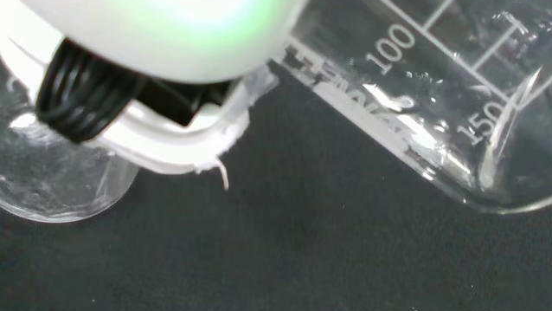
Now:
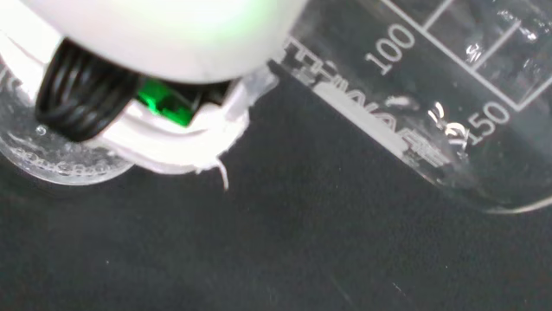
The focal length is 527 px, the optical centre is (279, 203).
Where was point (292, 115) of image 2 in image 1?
[292, 135]
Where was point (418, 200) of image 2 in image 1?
[436, 216]
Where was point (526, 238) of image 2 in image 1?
out of view
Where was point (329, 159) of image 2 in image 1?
[334, 178]
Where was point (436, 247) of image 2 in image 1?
[459, 265]
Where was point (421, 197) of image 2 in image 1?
[440, 213]
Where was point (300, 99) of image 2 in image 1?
[301, 117]
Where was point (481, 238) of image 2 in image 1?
[510, 253]
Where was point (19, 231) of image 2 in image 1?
[0, 272]
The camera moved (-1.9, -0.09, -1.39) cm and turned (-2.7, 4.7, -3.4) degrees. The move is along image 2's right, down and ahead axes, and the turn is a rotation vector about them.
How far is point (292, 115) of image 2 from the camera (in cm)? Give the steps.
Same point in image 1: (292, 135)
Lens distortion: small
With the camera's turn undone = (292, 135) rotated by (2.7, -4.7, 3.4) degrees = (253, 109)
Shift in x = 253 - 292 = -39 px
Pixels from centre = 253 - 279 = -26 px
Depth = (focal length * move right - pixels from centre * move ahead) / shift = (527 * (-1.9) - (-26) * (-1.39)) / (-39) = (-1001.3 - 36.14) / (-39) = -1037.44 / (-39) = 26.6 cm
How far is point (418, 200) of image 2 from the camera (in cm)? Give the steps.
Same point in image 1: (436, 216)
Lens distortion: small
With the camera's turn undone = (436, 216) rotated by (2.7, -4.7, 3.4) degrees = (390, 199)
Shift in x = 390 - 418 = -28 px
Pixels from centre = 390 - 279 = 111 px
Depth = (focal length * move right - pixels from centre * move ahead) / shift = (527 * (-1.9) - 111 * (-1.39)) / (-28) = (-1001.3 - (-154.29)) / (-28) = -847.01 / (-28) = 30.3 cm
